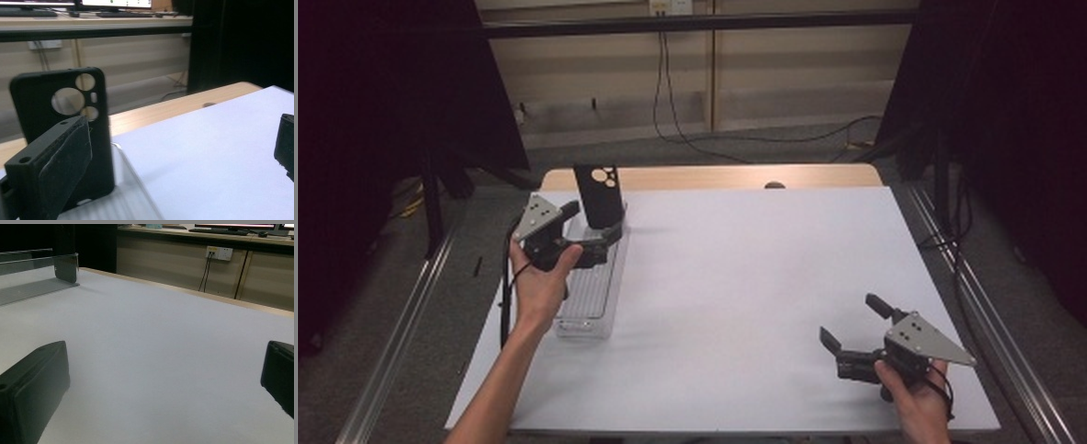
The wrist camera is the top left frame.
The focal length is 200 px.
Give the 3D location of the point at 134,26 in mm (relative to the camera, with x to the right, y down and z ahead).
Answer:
(-67, -467, 1114)

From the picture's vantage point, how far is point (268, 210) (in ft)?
0.80

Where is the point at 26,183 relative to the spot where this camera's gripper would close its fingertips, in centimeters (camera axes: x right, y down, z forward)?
(-5.3, 1.4, -5.3)

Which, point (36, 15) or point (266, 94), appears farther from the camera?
point (36, 15)

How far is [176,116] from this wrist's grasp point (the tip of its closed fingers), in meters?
0.33

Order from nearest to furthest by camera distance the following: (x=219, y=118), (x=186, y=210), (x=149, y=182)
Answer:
(x=186, y=210), (x=149, y=182), (x=219, y=118)

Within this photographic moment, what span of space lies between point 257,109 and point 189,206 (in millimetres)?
335

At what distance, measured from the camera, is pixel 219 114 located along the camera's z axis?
45.1 cm

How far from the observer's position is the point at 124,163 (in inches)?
12.38

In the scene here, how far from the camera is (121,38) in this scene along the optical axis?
1.48 metres

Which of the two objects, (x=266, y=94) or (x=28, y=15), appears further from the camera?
(x=28, y=15)

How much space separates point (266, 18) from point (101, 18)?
104.0cm

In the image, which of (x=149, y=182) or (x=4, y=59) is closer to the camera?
(x=149, y=182)

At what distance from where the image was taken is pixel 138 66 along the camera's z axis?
1673 mm

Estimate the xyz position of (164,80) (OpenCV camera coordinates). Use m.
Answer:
(0.211, -0.364, 2.425)

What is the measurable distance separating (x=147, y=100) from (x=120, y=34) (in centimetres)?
102.9

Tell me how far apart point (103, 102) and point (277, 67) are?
116.0cm

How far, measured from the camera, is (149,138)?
1.218 ft

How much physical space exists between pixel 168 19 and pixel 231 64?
2.030 ft

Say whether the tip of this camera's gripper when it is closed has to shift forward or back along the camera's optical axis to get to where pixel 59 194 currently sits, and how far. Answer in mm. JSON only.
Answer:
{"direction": "back", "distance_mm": 41}

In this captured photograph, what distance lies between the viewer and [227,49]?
139.1cm

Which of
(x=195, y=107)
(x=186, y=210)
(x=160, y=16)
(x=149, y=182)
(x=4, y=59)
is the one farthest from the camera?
(x=160, y=16)

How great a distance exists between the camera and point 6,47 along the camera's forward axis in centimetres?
114.4

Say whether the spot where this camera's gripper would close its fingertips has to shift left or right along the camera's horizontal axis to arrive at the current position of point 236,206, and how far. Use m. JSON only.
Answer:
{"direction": "right", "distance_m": 0.098}

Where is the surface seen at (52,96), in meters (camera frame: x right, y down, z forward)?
(-0.086, -0.012, 0.190)

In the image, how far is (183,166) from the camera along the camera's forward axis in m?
0.31

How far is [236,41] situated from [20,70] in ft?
4.49
